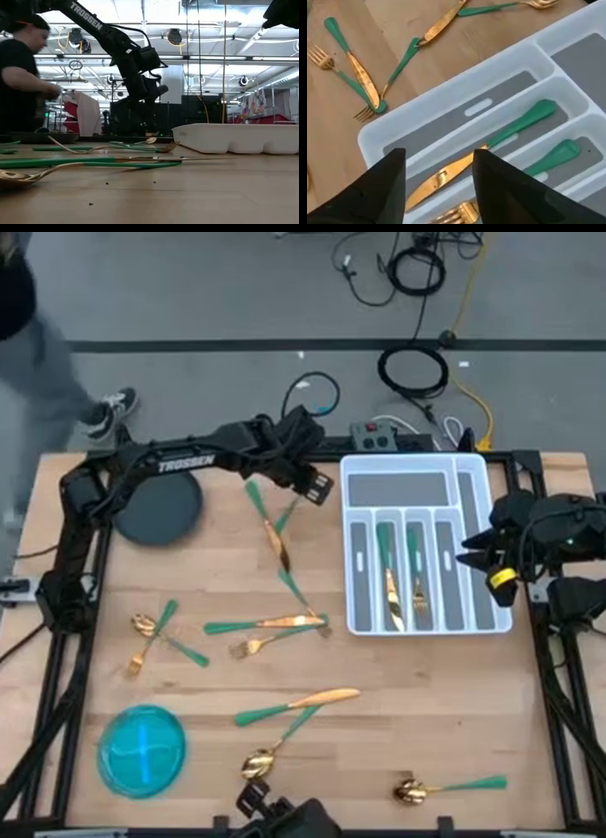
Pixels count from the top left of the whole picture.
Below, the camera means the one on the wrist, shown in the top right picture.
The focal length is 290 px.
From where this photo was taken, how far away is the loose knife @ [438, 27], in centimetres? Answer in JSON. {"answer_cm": 48.0}
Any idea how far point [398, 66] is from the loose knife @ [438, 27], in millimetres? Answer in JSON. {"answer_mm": 93}
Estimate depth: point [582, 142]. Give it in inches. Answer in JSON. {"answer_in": 14.8}
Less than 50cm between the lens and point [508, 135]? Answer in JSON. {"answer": true}
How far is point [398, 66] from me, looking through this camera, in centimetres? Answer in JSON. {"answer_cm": 45.6}
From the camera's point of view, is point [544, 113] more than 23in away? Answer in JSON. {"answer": false}
